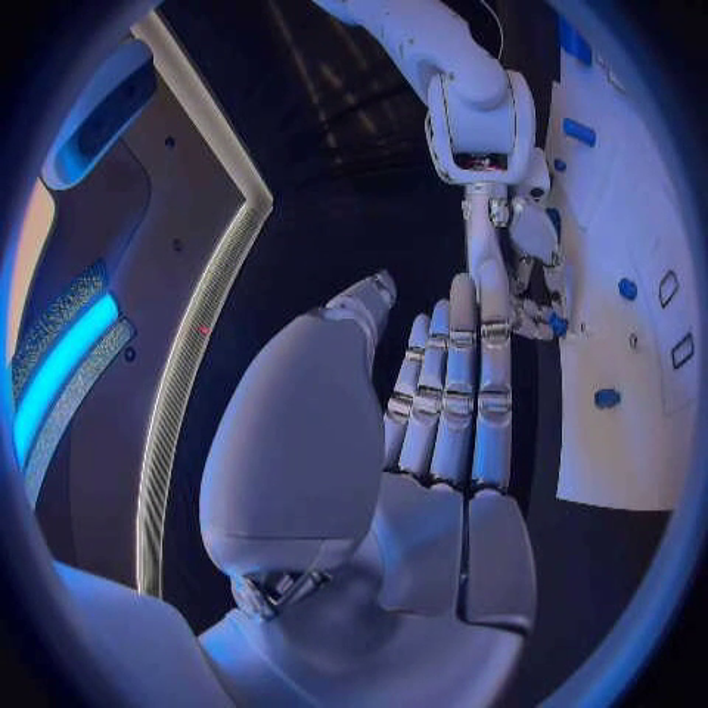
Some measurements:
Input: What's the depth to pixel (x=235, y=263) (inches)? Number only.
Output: 45.4
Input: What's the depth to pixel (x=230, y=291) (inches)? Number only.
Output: 44.5
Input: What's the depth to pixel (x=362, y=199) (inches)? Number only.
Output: 41.3
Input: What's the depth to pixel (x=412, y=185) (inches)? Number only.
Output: 38.2
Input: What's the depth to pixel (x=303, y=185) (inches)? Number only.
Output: 52.2
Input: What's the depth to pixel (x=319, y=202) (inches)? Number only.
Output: 46.7
